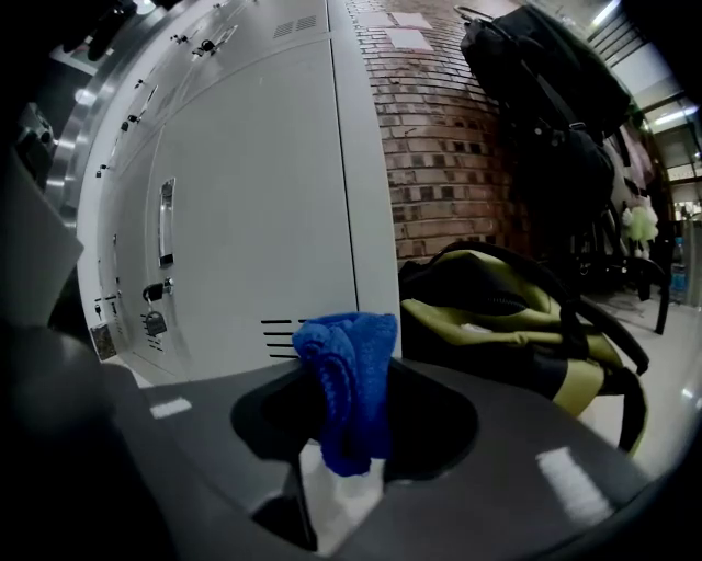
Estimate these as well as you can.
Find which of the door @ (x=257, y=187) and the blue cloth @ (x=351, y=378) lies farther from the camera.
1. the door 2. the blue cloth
1. the door
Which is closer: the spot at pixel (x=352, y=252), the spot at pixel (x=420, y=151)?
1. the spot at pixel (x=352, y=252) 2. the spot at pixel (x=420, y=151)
1. the spot at pixel (x=352, y=252)
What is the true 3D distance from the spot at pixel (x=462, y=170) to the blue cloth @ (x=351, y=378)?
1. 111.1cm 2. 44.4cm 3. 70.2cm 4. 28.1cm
3. 70.2cm
